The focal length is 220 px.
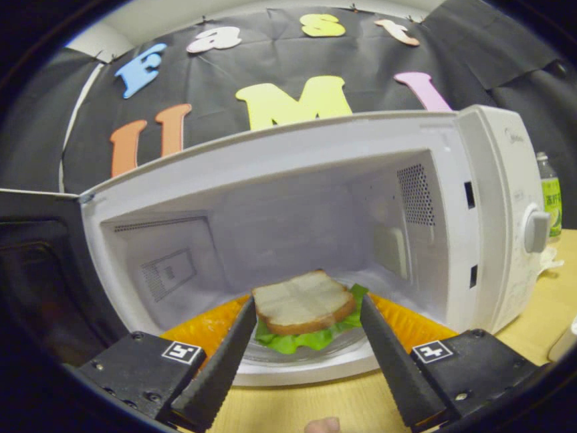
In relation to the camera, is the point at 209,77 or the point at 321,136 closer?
the point at 321,136

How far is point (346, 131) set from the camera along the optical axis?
122 mm

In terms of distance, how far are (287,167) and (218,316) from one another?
116mm

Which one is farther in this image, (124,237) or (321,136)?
(124,237)

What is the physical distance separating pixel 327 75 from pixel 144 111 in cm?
64.7

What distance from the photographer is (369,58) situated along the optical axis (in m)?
0.550

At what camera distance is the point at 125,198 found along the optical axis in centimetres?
12.8

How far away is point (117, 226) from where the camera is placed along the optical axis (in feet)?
0.485

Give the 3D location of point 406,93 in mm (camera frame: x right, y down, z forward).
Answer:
(401, -484, 536)

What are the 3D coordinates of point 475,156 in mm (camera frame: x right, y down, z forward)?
(147, -55, 114)

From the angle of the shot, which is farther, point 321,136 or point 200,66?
point 200,66

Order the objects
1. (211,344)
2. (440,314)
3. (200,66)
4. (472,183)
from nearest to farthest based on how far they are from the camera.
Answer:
1. (211,344)
2. (472,183)
3. (440,314)
4. (200,66)

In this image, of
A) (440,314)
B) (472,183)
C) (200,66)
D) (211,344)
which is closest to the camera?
(211,344)

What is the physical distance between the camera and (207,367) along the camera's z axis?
6.4cm

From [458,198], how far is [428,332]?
115 mm

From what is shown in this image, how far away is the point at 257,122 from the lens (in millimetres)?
566

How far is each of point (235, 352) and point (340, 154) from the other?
0.148m

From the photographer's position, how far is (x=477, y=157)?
4.42 inches

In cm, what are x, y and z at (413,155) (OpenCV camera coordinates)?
(10.1, -5.7, 14.6)

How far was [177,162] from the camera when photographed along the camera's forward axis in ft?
0.408

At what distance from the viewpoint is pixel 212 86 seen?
0.549 m

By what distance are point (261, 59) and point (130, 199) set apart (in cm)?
77.7

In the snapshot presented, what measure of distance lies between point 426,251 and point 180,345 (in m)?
0.206
